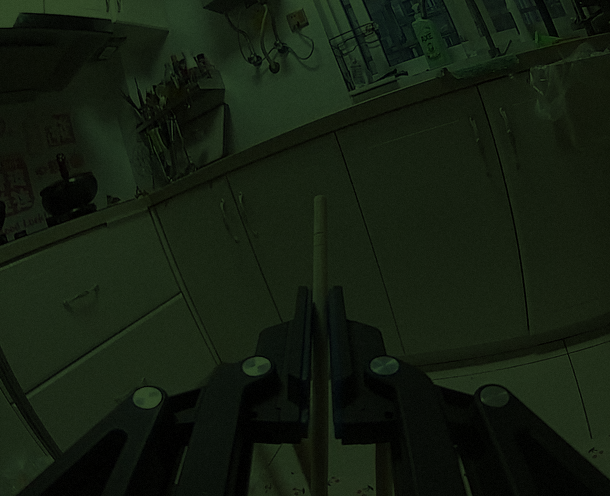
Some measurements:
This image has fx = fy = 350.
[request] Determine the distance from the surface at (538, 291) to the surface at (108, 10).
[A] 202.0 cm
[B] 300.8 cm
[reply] A
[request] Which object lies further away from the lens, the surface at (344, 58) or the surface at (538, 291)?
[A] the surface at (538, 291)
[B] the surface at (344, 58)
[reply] B
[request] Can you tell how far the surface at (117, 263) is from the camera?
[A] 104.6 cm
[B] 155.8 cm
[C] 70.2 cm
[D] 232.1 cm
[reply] A
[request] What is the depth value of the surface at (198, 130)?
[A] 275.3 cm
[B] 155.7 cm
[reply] B
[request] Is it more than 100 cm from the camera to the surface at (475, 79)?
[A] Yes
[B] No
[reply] B
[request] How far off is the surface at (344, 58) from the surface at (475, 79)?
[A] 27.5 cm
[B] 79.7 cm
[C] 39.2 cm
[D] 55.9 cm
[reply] B
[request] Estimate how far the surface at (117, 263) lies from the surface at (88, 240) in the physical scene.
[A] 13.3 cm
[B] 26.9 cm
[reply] A
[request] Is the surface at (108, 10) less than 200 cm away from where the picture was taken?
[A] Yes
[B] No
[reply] A
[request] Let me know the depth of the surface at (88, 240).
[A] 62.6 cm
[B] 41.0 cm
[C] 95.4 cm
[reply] C
